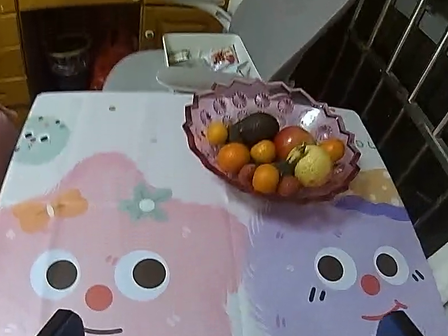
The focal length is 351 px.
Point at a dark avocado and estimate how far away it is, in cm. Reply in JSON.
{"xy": [256, 127], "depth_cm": 53.9}
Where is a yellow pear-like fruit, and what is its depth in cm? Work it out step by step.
Location: (314, 167)
Endpoints: (304, 187), (323, 148)
Apparent span = sqrt((323 - 304)^2 + (187 - 148)^2) = 43 px
Real span ≈ 5.9 cm
Distance = focal length * real span / apparent span = 351 * 5.9 / 43 = 48.2 cm
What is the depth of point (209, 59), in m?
1.016
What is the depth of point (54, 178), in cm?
47.6
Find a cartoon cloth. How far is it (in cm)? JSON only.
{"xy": [137, 239], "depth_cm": 44.7}
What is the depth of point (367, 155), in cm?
63.3
